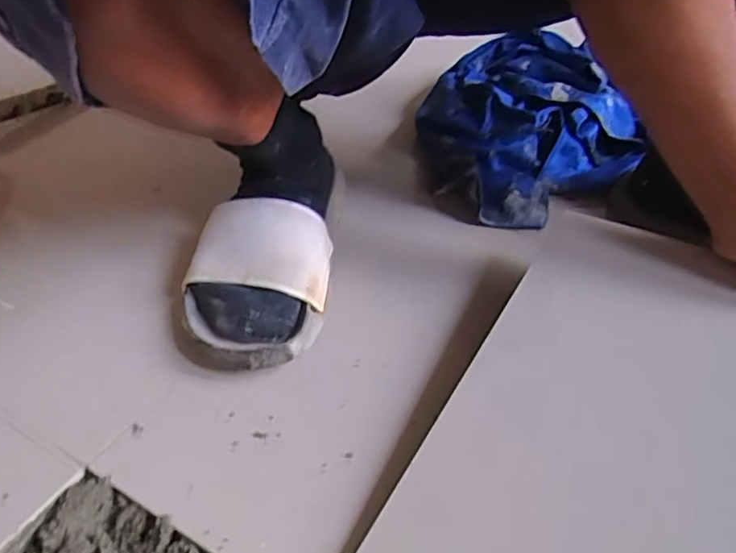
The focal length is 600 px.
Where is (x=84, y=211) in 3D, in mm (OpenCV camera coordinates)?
(-323, -74, 676)

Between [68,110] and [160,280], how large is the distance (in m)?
0.370

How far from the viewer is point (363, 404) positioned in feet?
1.336

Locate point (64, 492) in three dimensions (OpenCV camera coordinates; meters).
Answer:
(-0.184, 0.131, 0.357)

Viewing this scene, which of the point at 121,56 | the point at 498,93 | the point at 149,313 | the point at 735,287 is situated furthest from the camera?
the point at 498,93

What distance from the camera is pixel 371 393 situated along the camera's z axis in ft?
1.360

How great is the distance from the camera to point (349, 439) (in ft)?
1.263

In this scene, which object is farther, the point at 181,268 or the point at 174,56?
the point at 181,268

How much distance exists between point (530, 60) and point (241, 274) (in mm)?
432

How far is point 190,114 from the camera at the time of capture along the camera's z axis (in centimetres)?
33.1

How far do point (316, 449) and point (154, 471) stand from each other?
101 mm

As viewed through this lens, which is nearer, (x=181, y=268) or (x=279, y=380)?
(x=279, y=380)

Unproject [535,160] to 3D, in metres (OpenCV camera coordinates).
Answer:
(0.165, -0.115, 0.607)

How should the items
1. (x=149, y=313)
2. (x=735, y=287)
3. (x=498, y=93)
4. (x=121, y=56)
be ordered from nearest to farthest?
(x=121, y=56), (x=735, y=287), (x=149, y=313), (x=498, y=93)

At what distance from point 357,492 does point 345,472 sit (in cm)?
1.6

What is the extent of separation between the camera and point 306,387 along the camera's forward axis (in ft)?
1.374

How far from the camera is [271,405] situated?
0.406m

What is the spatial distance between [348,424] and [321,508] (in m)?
0.061

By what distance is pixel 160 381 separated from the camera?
0.422m

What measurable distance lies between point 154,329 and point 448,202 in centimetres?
28.4

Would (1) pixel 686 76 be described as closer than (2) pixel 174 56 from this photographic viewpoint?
No

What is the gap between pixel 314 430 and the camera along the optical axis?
391 mm

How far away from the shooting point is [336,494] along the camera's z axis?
1.170 feet
